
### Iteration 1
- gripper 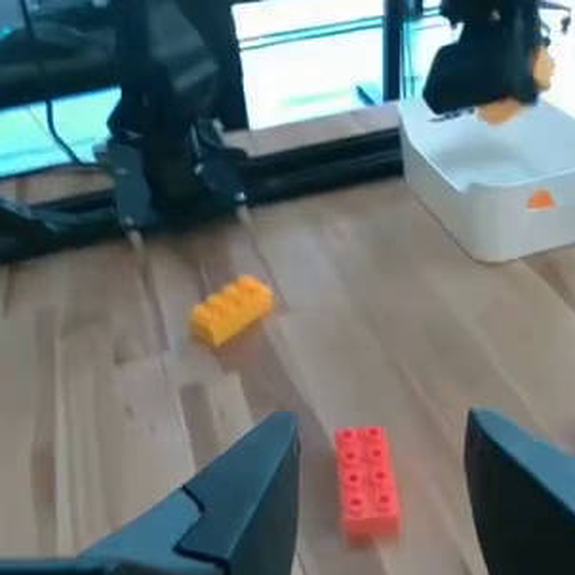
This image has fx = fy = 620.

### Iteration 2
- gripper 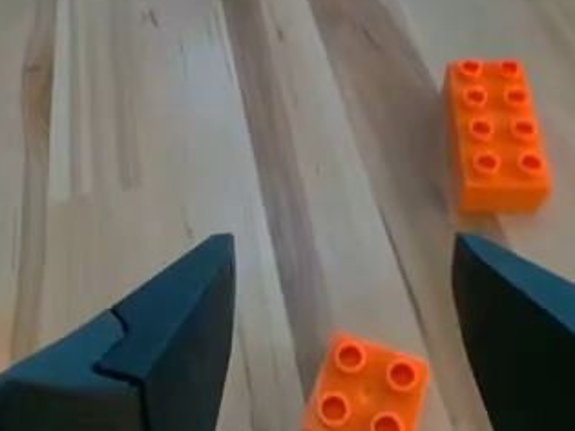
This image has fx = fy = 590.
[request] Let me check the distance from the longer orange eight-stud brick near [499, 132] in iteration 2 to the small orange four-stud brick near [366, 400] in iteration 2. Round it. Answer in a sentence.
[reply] The real-world distance between the longer orange eight-stud brick near [499, 132] in iteration 2 and the small orange four-stud brick near [366, 400] in iteration 2 is approximately 11 cm.
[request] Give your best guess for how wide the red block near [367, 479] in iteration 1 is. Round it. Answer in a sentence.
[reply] From the image, the width of the red block near [367, 479] in iteration 1 is estimated at 3 cm.
